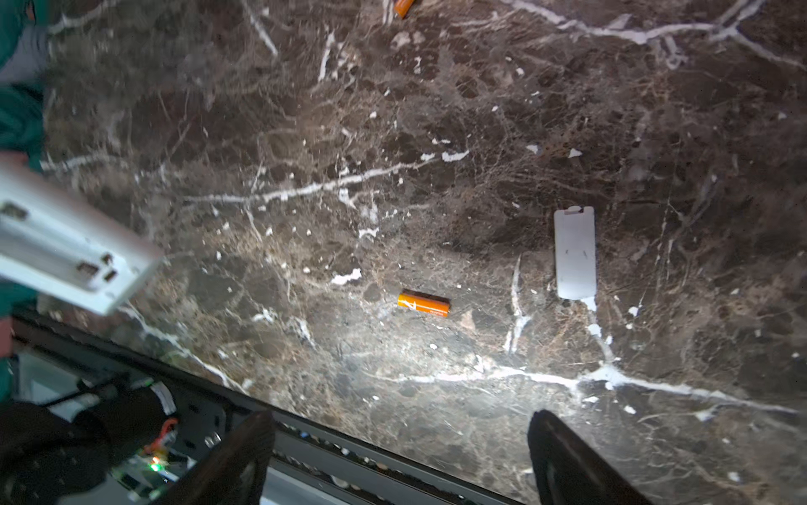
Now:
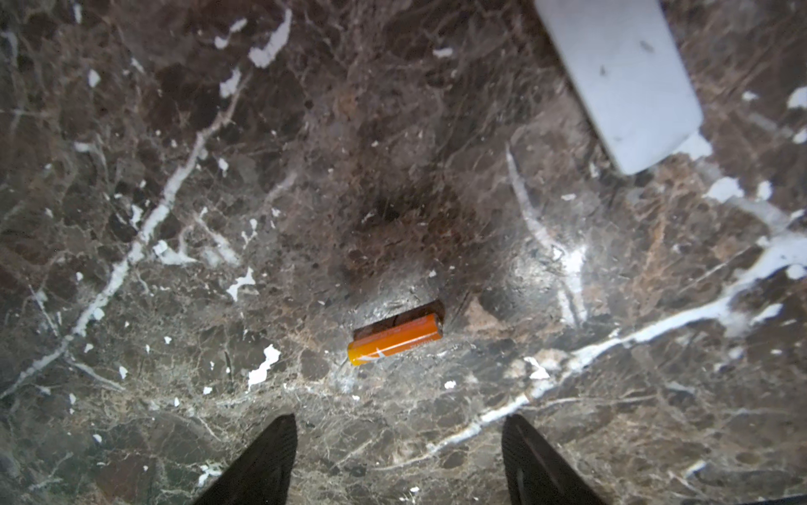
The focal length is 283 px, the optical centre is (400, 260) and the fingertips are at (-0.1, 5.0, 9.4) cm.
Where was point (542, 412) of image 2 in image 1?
[469, 390]
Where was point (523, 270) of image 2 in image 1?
[499, 311]
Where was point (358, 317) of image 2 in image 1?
[412, 283]
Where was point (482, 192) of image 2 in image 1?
[500, 266]
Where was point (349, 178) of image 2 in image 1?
[450, 223]
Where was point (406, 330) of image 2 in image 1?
[433, 303]
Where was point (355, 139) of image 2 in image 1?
[462, 210]
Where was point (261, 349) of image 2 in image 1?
[352, 267]
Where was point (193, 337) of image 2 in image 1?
[323, 240]
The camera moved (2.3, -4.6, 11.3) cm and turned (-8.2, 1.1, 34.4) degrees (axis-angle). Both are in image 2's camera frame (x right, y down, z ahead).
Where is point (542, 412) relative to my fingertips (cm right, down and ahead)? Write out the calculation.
Match in image 1: (469, 390)
Lens distortion: small
Corrected for the turn = (469, 390) rotated by (8.2, -1.1, -34.4) degrees = (508, 289)
Disparity in y = 289 - 412 = -123 px
Pixels from centre = 289 - 260 = 29 px
Depth = (focal length * move down - pixels from centre * move ahead) / disparity = (283 * (-4.6) - 29 * 11.3) / (-123) = (-1301.8 - 327.7) / (-123) = -1629.5 / (-123) = 13.2 cm
Right of the camera ≈ 6.6 cm
Down from the camera ≈ 6.6 cm
From the fingertips = (right, down, depth) - fingertips = (6.6, 6.6, 13.2) - (-0.1, 5.0, 9.4) = (6.7, 1.6, 3.8) cm
Would closing now pinch that exact spot? no
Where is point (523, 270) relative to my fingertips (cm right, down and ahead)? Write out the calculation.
Match in image 1: (499, 311)
Lens distortion: small, but non-square pixels can throw off triangulation
Depth ≈ 11.2 cm
Right of the camera = (x - centre x) * depth / focal length = (523 - 400) * 11.2 / 283 = 4.9 cm
Down from the camera = (y - centre y) * depth / focal length = (270 - 260) * 11.2 / 283 = 0.4 cm
From the fingertips = (right, down, depth) - fingertips = (4.9, 0.4, 11.2) - (-0.1, 5.0, 9.4) = (5.0, -4.6, 1.8) cm
Would closing now pinch that exact spot? no
